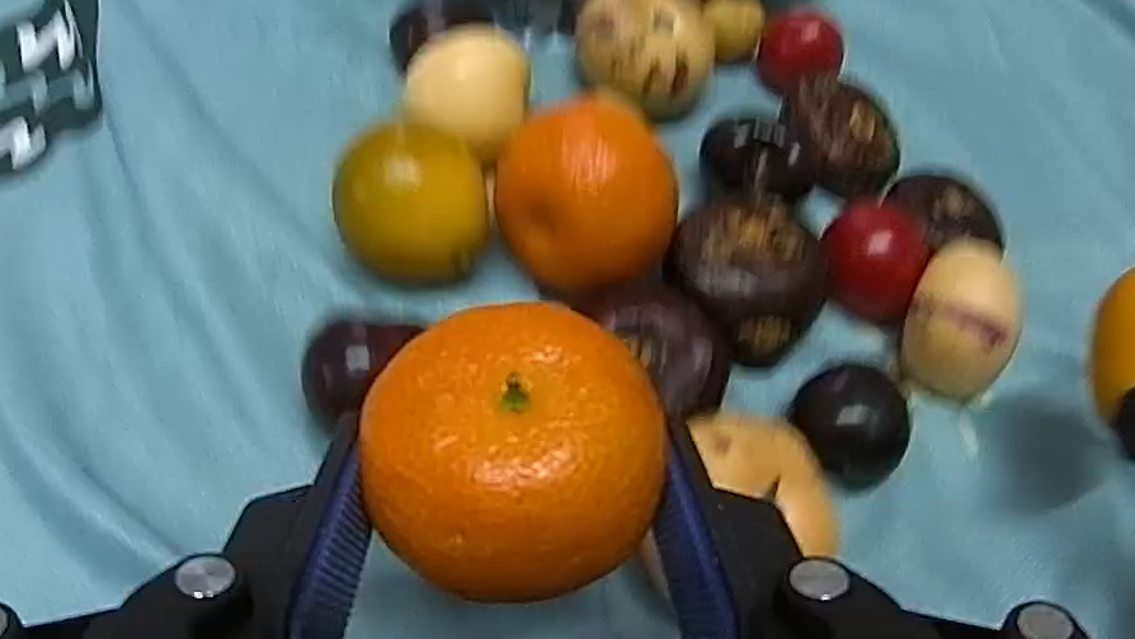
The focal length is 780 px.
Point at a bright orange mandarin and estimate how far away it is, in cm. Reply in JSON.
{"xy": [514, 447], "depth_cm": 9.4}
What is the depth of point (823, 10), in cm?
29.4
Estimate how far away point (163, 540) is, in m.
0.145
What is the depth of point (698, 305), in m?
0.183
